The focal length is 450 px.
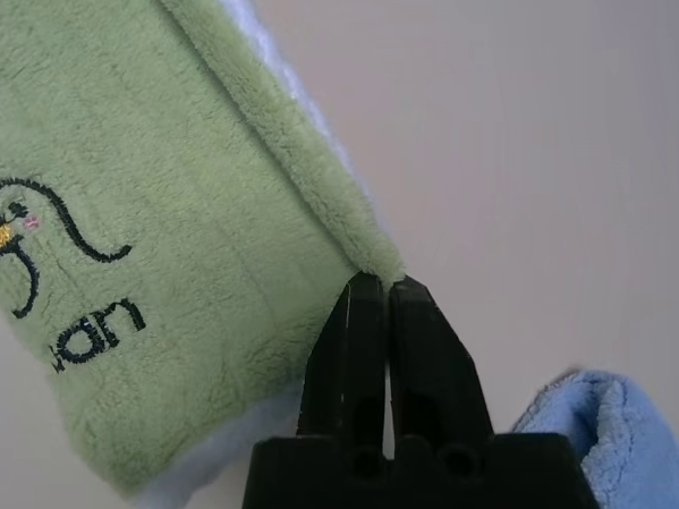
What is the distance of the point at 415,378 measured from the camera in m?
0.083

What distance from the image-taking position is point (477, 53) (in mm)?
230

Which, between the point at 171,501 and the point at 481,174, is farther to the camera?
the point at 481,174

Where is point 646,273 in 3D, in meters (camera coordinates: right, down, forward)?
(0.185, 0.012, 0.268)

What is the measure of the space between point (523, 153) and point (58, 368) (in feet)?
0.731

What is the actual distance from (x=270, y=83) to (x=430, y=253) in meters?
0.100

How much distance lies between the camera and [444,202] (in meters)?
0.201

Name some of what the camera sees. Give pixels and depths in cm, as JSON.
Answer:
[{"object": "green towel", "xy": [205, 226], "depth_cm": 12.6}]

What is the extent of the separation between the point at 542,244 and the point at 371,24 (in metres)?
0.136

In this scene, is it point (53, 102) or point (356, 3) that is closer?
point (53, 102)

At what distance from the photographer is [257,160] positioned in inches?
5.19

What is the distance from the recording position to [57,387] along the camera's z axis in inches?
4.53

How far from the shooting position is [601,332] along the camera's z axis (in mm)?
237

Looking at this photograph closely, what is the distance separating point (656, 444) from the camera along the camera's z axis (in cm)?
17.1

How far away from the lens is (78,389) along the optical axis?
114mm

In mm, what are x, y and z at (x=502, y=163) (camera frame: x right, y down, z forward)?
(82, -46, 224)

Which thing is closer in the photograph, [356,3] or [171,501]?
[171,501]

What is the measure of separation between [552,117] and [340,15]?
0.447ft
